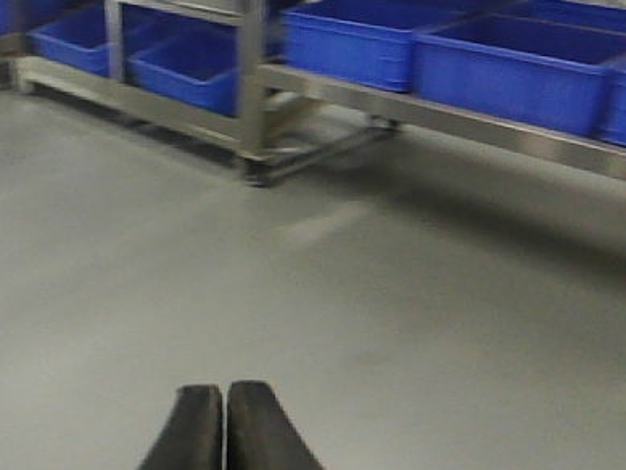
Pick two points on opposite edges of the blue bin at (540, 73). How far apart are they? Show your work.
Actual span ≈ 46.9 cm
Edge pixels: (417, 52), (608, 86)
Apparent span = √((608 − 417)² + (86 − 52)²) = 194 px
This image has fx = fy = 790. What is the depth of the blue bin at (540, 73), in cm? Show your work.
Distance from the camera = focal length × actual span / apparent span = 790 × 46.9 / 194 = 191.0 cm
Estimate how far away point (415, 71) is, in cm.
208.1
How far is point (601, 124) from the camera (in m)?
1.797
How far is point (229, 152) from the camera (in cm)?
280.5
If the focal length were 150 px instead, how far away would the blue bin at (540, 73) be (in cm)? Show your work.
Distance from the camera = focal length × actual span / apparent span = 150 × 46.9 / 194 = 36.3 cm
